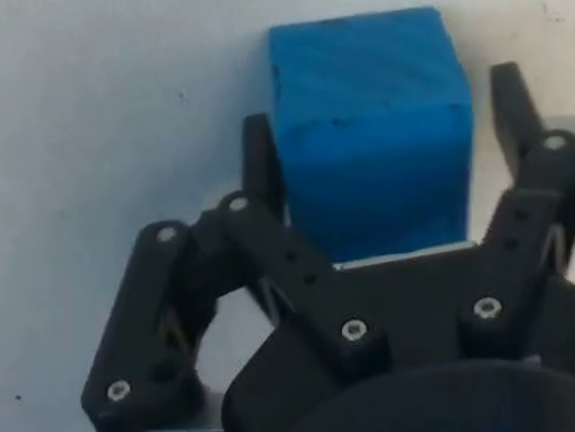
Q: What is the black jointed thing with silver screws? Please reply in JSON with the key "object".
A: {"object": "robot gripper"}
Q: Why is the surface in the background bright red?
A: It isn't red; it's whitish.
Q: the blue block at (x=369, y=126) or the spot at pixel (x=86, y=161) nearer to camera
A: blue block at (x=369, y=126)
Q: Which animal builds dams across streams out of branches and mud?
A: The beaver.
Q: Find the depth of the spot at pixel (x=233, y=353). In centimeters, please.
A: 34.5
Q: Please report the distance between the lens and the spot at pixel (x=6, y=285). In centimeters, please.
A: 31.7
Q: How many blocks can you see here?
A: One block.
